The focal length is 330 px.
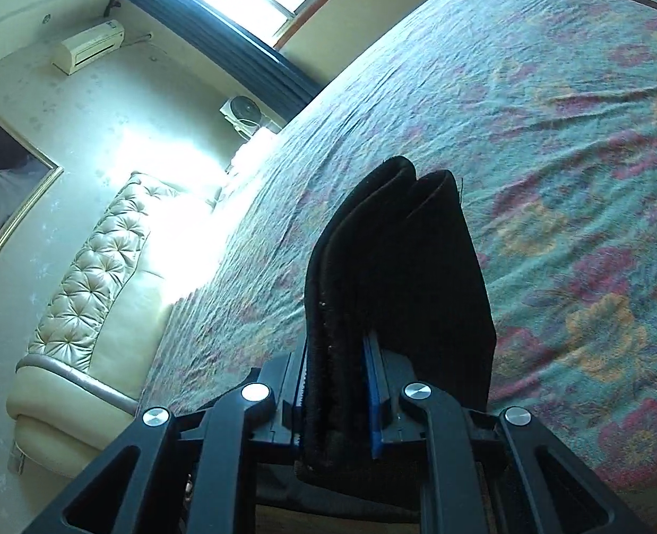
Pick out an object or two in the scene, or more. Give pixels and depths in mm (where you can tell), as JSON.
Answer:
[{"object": "cream tufted headboard", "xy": [88, 286], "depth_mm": 1240}, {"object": "pants", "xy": [390, 265]}, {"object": "bed", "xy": [603, 143], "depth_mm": 252}]

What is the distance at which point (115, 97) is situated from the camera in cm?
194.3

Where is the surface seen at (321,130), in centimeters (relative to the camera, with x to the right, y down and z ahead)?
(-2.7, -48.3, 109.3)

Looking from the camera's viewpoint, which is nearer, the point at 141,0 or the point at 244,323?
the point at 244,323

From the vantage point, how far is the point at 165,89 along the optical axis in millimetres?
2324

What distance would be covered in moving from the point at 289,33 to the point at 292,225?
269.3cm

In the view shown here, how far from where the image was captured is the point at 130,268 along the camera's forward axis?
141.1 centimetres

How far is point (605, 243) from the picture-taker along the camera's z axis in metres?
0.221

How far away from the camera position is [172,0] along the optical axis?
2.028 m

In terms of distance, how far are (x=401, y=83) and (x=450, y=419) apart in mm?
915

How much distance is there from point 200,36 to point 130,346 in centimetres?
276.1

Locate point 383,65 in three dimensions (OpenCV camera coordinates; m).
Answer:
(0.195, -0.715, 0.995)

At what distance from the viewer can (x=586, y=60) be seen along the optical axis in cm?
30.3

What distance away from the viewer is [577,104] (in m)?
0.299

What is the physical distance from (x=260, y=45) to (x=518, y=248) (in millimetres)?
3088

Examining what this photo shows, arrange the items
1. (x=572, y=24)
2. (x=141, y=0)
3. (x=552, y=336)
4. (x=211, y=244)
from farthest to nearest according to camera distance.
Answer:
(x=141, y=0) > (x=211, y=244) > (x=572, y=24) > (x=552, y=336)

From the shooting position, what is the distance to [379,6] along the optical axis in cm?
220.8

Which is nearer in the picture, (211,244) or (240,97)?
(211,244)
